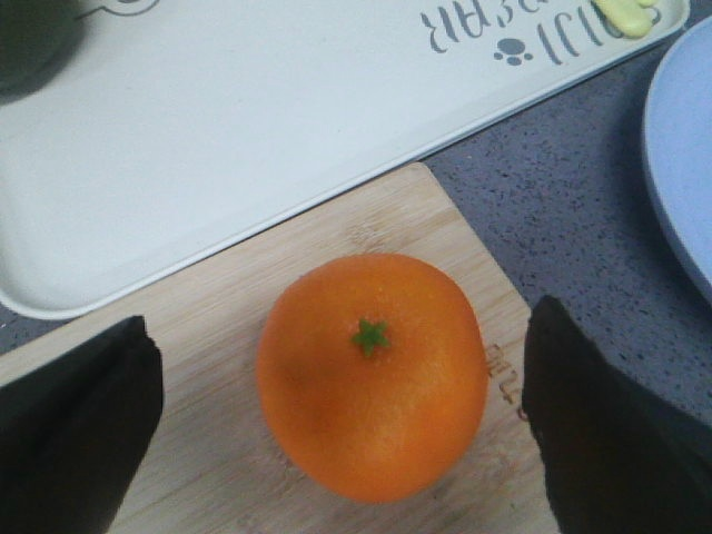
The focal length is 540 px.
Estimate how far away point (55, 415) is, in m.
0.07
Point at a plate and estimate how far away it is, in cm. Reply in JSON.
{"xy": [679, 105], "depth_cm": 26.6}
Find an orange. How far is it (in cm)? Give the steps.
Location: (372, 369)
Edges: (352, 256), (392, 500)
Size in the image = √((392 - 352)² + (500 - 256)²) = 247 px
True size ≈ 7.2 cm
Depth = focal length · true size / size in the image = 540 · 7.2 / 247 = 15.7 cm
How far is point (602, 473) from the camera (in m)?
0.08
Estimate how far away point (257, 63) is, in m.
0.28
